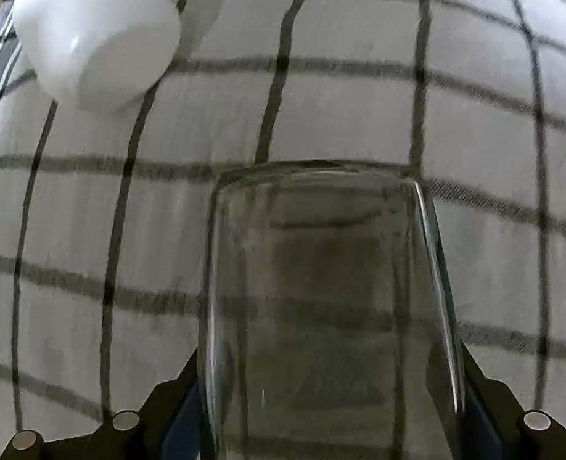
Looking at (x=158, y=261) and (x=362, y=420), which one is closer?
(x=362, y=420)

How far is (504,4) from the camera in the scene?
6.10 inches

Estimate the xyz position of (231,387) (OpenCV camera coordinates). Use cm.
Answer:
(-1.3, 3.7, 8.3)

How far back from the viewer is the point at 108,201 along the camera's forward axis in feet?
0.506

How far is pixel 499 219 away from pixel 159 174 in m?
0.140

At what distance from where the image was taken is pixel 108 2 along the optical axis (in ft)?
0.376

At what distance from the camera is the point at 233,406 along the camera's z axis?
3.20 inches

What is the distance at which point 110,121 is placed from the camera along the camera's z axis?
0.162 meters

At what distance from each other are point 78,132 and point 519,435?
20.5cm

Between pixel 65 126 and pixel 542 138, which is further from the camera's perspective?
pixel 65 126

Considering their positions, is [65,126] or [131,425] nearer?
[131,425]

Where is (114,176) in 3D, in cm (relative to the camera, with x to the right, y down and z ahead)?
(-7.5, -2.4, 15.6)

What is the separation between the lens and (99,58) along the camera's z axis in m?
0.121

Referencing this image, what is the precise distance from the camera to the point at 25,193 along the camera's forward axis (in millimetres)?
162

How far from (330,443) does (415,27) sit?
174 mm

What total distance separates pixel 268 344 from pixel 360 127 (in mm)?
98

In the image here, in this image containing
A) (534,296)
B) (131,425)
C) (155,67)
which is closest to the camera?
(131,425)

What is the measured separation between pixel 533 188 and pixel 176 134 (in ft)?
0.506

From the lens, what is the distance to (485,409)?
0.071 meters

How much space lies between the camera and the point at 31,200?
0.526 ft

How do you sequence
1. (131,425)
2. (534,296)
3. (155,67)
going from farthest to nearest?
(155,67), (534,296), (131,425)

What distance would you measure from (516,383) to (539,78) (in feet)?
0.471

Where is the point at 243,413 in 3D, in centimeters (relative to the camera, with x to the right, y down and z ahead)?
(-1.0, 4.2, 8.0)
